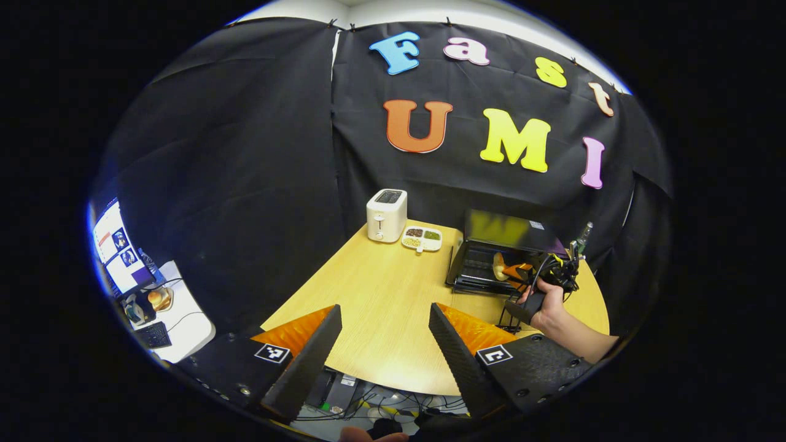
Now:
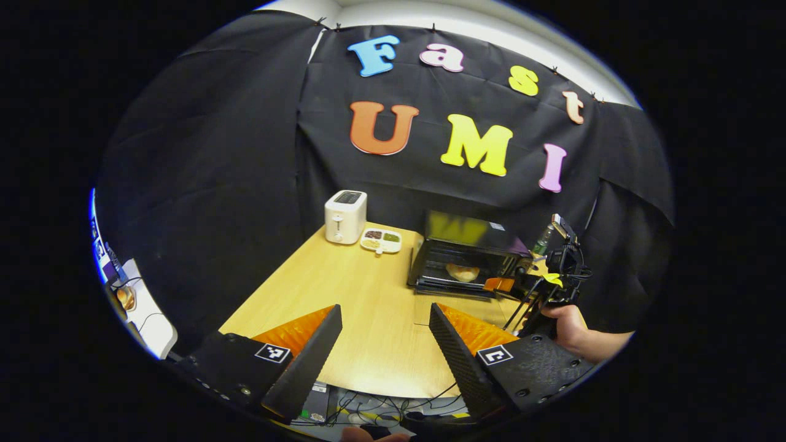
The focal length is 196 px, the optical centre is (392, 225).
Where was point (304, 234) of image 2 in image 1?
[347, 234]
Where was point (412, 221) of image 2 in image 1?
[453, 219]
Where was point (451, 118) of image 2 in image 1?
[486, 112]
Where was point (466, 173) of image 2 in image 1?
[507, 169]
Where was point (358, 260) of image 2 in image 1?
[399, 259]
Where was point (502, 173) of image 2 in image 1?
[544, 169]
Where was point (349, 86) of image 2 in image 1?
[379, 85]
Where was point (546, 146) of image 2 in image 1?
[585, 140]
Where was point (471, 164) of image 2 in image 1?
[512, 160]
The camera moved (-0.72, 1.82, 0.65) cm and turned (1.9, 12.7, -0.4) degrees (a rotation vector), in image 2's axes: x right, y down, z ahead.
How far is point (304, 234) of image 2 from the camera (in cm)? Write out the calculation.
Same point in image 1: (347, 234)
Lens distortion: small
With the camera's turn undone = (347, 234) rotated by (-1.9, -12.7, 0.4) degrees = (298, 241)
Shift in y = 241 - 234 = 7 px, too small to triangulate
Estimated depth ≈ 98.3 cm
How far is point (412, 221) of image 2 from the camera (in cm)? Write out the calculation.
Same point in image 1: (453, 219)
Lens distortion: small
With the camera's turn undone = (453, 219) rotated by (-1.9, -12.7, 0.4) degrees = (408, 226)
Shift in y = 226 - 221 = 5 px, too small to triangulate
Estimated depth ≈ 94.1 cm
